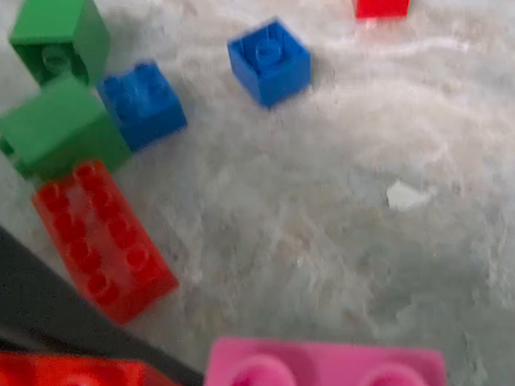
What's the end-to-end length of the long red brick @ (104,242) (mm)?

70 mm

